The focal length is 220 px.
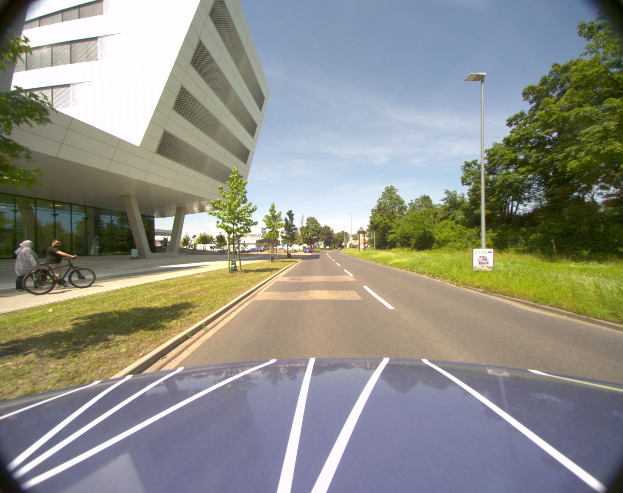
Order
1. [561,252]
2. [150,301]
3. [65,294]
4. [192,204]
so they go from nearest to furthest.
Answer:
[150,301] < [65,294] < [561,252] < [192,204]

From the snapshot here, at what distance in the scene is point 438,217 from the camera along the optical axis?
131ft

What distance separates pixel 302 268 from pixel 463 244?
23.9 m

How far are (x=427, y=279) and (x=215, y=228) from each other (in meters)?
10.3

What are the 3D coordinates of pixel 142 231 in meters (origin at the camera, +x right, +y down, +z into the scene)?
(-18.61, -1.94, 23.91)

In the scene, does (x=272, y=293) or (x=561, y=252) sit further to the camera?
(x=561, y=252)

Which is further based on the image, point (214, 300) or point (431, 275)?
point (431, 275)

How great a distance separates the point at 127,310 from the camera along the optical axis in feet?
17.2

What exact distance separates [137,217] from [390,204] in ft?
181

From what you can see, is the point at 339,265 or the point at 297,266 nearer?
the point at 339,265

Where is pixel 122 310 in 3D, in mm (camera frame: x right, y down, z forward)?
(-4742, 1533, 5459)

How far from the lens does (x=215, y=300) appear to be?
6.44 metres

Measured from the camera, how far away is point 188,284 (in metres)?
9.00

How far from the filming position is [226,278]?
10517 millimetres

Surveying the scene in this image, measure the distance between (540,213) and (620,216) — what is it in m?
9.45

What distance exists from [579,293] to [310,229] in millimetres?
61141

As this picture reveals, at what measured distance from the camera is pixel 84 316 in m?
4.92

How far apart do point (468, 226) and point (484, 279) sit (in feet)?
88.3

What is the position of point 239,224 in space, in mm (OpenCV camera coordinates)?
(-3853, -1281, 11595)

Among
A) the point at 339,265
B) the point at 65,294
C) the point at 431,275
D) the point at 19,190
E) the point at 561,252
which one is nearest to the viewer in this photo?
the point at 19,190

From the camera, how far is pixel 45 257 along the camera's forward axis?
7283mm

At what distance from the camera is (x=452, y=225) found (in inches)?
1382

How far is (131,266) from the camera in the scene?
1760 centimetres
